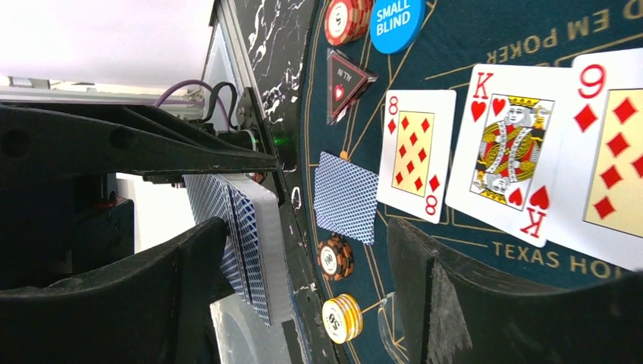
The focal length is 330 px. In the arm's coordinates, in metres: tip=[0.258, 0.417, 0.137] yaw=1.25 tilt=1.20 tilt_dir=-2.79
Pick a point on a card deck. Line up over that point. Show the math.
Card deck: pixel (597, 214)
Where the gripper would land: (304, 224)
Error right in the image ≈ 0.075 m
Error up in the image ≈ 0.004 m
Image right, in the arm's axes = (cos(yaw), sin(yaw)) = (cos(1.25), sin(1.25)) = (0.315, 0.949)
Image up, in the arm's axes = (-sin(yaw), cos(yaw)) = (-0.949, 0.315)
Move = error right · image right + error up · image up = 0.075 · (0.315, 0.949) + 0.004 · (-0.949, 0.315) = (0.020, 0.072) m
Target = tip + move = (0.258, 0.417) + (0.020, 0.072) = (0.278, 0.489) m
Distance to move = √(0.020² + 0.072²) = 0.075 m
Lined up already (within 0.02 m)? 0.075 ≥ 0.02, so no
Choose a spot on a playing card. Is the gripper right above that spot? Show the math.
Playing card: pixel (418, 117)
Where the gripper would land: (304, 224)
Error right in the image ≈ -0.027 m, after correcting for the viewing angle (in raw pixels, the point is right of the landing spot)
Error up in the image ≈ 0.060 m
Image right, in the arm's axes = (cos(yaw), sin(yaw)) = (cos(1.25), sin(1.25)) = (0.315, 0.949)
Image up, in the arm's axes = (-sin(yaw), cos(yaw)) = (-0.949, 0.315)
Move = error right · image right + error up · image up = -0.027 · (0.315, 0.949) + 0.060 · (-0.949, 0.315) = (-0.065, -0.007) m
Target = tip + move = (0.258, 0.417) + (-0.065, -0.007) = (0.193, 0.410) m
Distance to move = √((-0.065)² + (-0.007)²) = 0.065 m
Lined up (within 0.02 m)? 0.065 ≥ 0.02, so no
